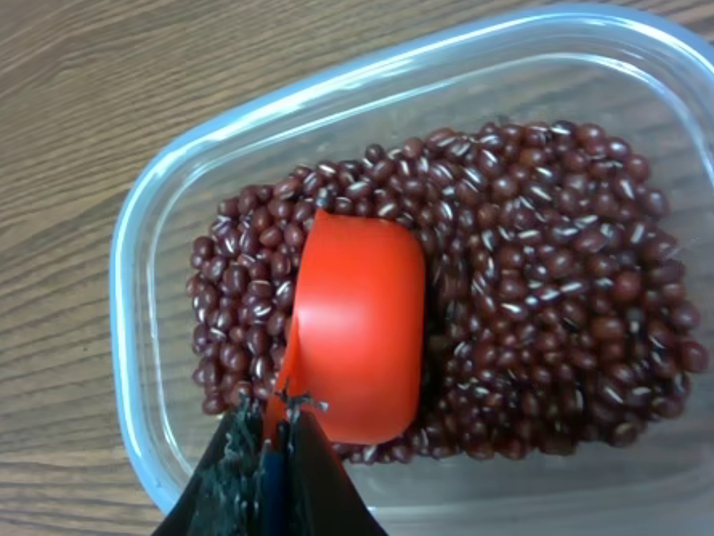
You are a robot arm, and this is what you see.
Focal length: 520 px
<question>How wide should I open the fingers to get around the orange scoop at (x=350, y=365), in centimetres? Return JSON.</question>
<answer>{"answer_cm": 3.2}</answer>
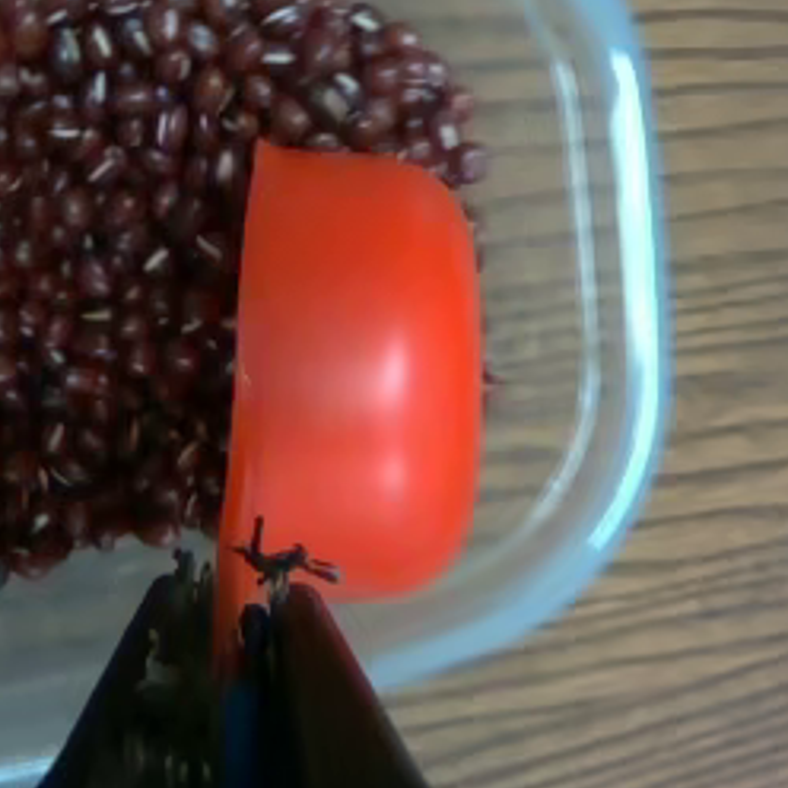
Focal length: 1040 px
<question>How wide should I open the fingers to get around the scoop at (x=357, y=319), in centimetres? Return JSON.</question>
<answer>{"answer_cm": 3.1}</answer>
